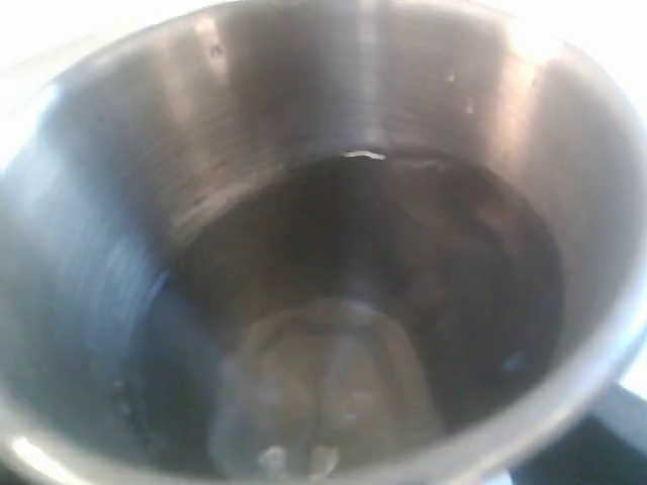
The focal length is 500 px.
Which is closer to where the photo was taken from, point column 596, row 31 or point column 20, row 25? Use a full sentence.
Comparing point column 596, row 31 with point column 20, row 25, the nearer to the camera is point column 596, row 31.

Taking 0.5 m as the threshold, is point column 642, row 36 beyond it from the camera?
no

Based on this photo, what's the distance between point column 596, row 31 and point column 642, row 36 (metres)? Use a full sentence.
Measured point to point, point column 596, row 31 and point column 642, row 36 are 0.024 m apart.

